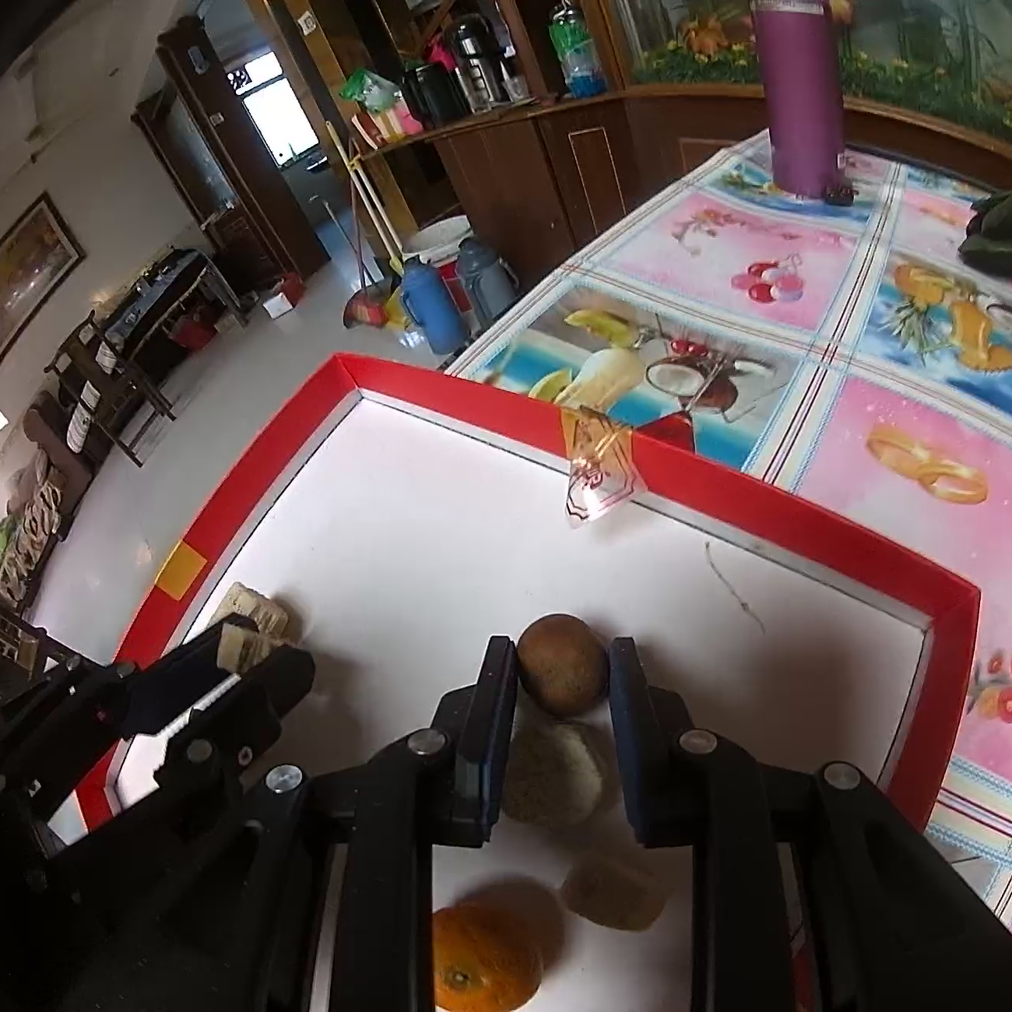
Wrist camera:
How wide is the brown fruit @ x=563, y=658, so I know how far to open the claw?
0.9 inches

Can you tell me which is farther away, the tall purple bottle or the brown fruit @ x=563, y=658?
The tall purple bottle

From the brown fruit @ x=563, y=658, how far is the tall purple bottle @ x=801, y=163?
14.9 inches

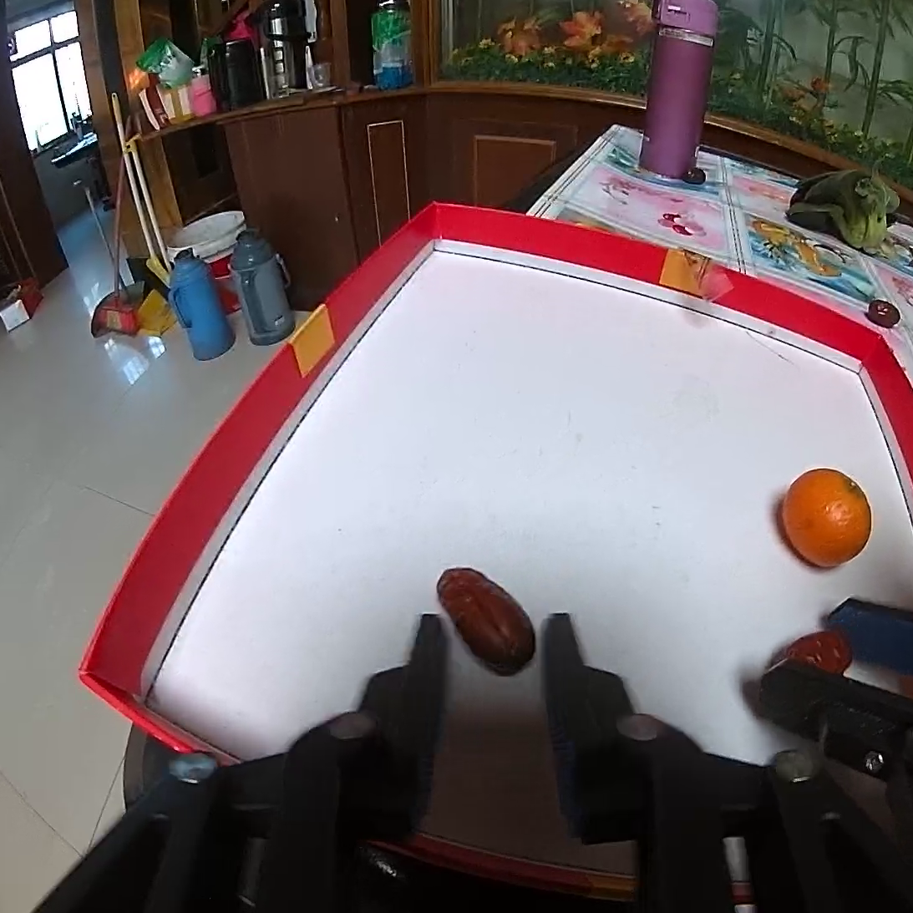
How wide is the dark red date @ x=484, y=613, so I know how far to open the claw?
0.6 inches

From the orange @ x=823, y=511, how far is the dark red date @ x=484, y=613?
4.2 inches

